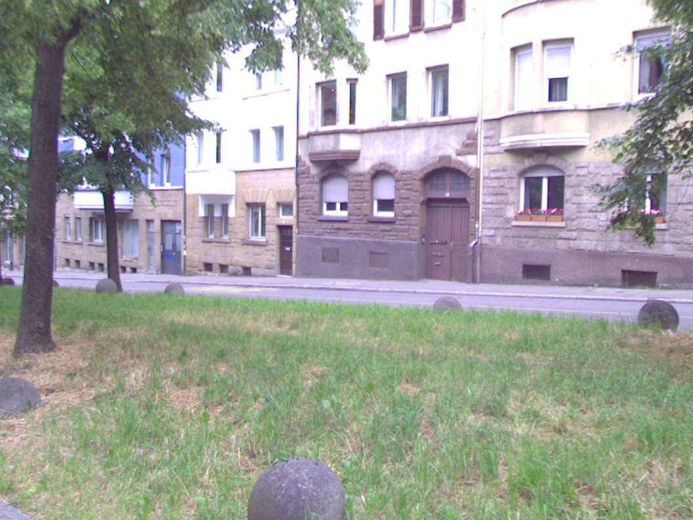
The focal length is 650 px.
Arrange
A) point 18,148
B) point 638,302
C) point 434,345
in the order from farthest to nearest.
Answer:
point 18,148, point 638,302, point 434,345

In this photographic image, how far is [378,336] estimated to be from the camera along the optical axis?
831 centimetres

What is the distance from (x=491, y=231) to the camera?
20.6 metres

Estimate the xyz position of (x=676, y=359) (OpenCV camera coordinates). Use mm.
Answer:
(3063, 897, 5946)

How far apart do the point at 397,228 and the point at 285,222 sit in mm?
6400

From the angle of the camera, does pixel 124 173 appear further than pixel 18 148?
No

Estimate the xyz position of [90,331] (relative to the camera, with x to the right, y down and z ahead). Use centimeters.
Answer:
(-384, 104, 1009)

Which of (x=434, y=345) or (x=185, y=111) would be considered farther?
(x=185, y=111)

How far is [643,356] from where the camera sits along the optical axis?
608 cm

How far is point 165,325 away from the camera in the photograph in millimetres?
10785

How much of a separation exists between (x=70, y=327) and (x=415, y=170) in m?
14.5

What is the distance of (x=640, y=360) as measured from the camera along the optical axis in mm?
5892

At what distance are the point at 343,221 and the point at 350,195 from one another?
40.8 inches

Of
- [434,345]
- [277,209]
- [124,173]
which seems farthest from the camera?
[277,209]

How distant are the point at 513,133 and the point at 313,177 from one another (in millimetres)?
9426

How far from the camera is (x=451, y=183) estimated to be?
71.7ft

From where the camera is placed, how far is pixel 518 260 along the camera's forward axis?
65.0ft

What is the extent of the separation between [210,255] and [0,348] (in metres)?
22.4

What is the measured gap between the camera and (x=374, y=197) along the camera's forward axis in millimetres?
24349

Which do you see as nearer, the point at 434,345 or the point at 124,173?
the point at 434,345

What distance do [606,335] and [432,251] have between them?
50.6 feet

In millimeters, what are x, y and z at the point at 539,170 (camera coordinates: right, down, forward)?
(5849, -2641, 19504)

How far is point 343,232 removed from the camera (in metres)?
25.2
